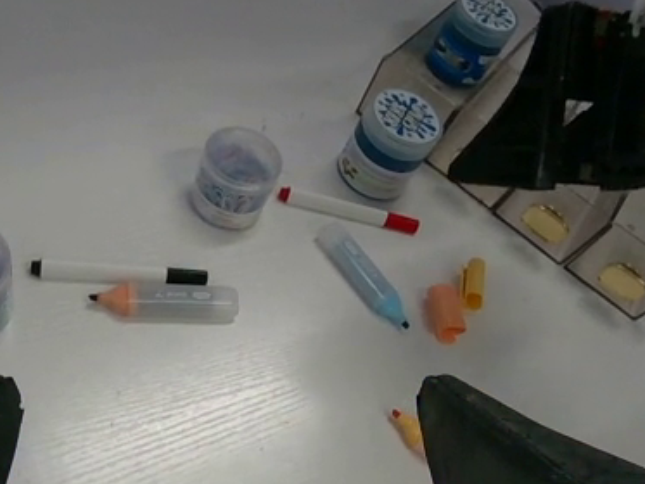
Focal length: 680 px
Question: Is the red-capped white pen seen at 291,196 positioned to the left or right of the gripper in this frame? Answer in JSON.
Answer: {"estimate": "right"}

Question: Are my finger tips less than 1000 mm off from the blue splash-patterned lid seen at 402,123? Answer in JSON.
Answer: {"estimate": true}

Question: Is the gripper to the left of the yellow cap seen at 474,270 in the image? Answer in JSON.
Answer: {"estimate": true}

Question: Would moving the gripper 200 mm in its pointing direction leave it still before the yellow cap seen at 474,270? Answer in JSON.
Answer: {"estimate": true}

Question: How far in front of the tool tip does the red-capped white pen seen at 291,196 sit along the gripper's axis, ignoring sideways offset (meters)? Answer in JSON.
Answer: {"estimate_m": 0.338}

